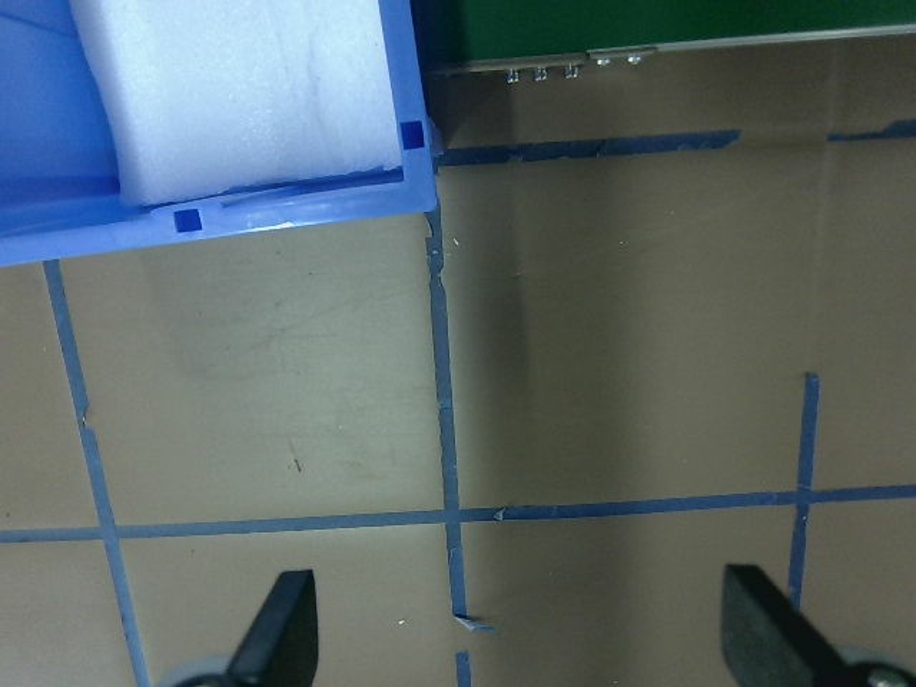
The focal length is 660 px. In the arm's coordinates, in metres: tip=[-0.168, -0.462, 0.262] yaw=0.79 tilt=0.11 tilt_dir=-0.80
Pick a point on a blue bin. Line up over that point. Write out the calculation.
Blue bin: pixel (62, 211)
Spot straight below the gripper: (484, 340)
Offset right in the image ≈ -0.209 m
Offset up in the image ≈ 0.089 m
Image right, in the arm's axes = (cos(yaw), sin(yaw)) = (cos(0.79), sin(0.79)) = (0.704, 0.710)
Image up, in the arm's axes = (-sin(yaw), cos(yaw)) = (-0.710, 0.704)
Move = offset right · image right + offset up · image up = -0.209 · (0.704, 0.710) + 0.089 · (-0.710, 0.704) = (-0.210, -0.086) m
Target = tip + move = (-0.168, -0.462) + (-0.210, -0.086) = (-0.378, -0.548) m
Length of the move = √((-0.210)² + (-0.086)²) = 0.227 m
Lined up before moving (within 0.02 m)? 0.227 ≥ 0.02, so no
